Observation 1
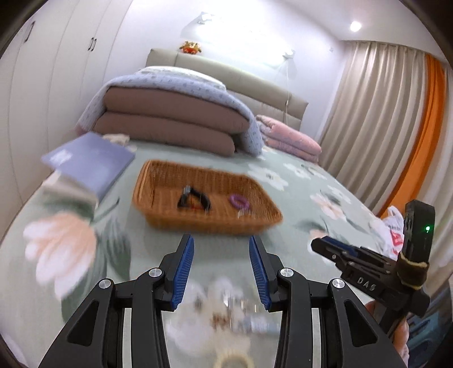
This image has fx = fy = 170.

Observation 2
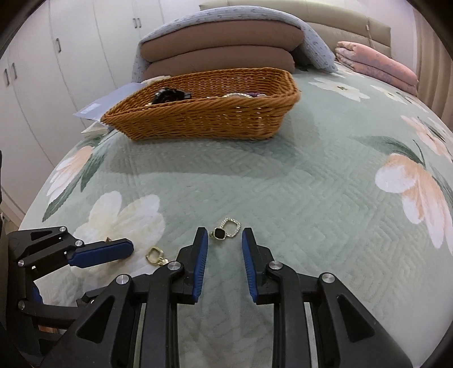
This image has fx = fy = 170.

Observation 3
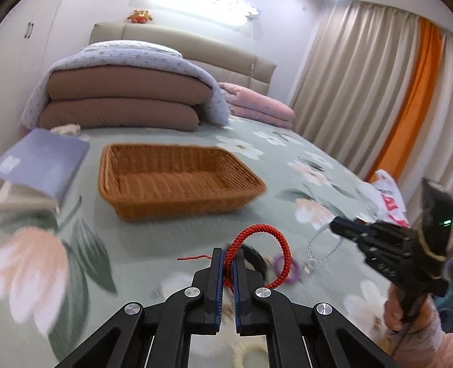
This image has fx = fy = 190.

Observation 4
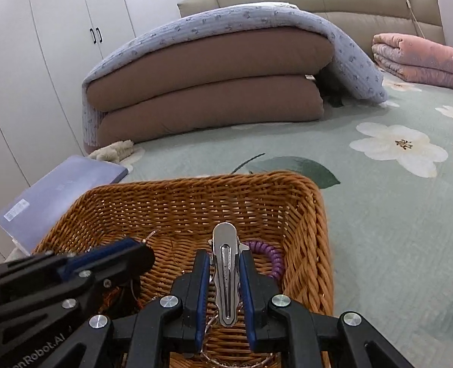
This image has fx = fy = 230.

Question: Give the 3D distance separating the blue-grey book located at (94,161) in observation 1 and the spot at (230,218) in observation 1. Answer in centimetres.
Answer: As the crow flies, the blue-grey book located at (94,161) in observation 1 to the spot at (230,218) in observation 1 is 34.2 centimeters.

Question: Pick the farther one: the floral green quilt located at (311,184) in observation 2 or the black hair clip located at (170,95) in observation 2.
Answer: Of the pair the floral green quilt located at (311,184) in observation 2 and the black hair clip located at (170,95) in observation 2, the one farther out is the black hair clip.

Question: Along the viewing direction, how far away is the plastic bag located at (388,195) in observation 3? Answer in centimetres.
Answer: The camera sees the plastic bag located at (388,195) in observation 3 at a depth of 70.7 centimeters.

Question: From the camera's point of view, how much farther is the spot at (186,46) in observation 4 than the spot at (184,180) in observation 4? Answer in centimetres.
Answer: The offset in depth of the spot at (186,46) in observation 4 relative to the spot at (184,180) in observation 4 is 21.3 centimeters.

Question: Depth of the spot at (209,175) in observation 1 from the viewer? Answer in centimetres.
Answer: The spot at (209,175) in observation 1 appears at a camera distance of 42.4 centimeters.

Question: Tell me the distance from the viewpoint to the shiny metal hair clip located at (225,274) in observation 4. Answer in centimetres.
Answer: Looking through the camera, the shiny metal hair clip located at (225,274) in observation 4 is about 12.5 centimeters away.

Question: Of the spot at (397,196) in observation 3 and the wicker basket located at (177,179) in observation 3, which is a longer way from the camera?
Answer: Of the spot at (397,196) in observation 3 and the wicker basket located at (177,179) in observation 3, the more remote from the camera is the spot at (397,196) in observation 3.

